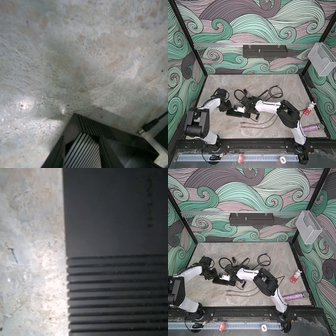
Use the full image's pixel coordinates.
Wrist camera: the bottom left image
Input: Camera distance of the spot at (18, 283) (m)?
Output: About 0.110 m.
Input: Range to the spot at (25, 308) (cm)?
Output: About 10.8 cm.
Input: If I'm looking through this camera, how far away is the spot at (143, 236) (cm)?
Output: About 7.3 cm.
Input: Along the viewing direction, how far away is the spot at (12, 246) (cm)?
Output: About 11.2 cm.
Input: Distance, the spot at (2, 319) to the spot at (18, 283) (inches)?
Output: About 0.8 in.
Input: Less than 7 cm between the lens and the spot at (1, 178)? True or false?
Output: False.
